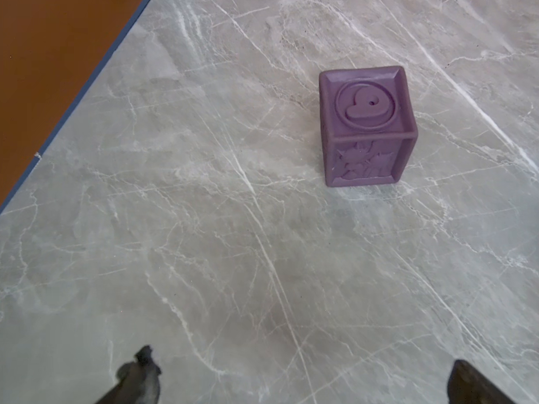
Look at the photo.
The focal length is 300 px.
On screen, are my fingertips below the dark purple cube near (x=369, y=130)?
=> yes
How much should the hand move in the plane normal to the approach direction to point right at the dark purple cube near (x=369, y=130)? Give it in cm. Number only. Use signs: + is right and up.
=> [3.9, 4.6]
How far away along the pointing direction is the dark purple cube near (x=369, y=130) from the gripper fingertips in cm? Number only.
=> 12.0
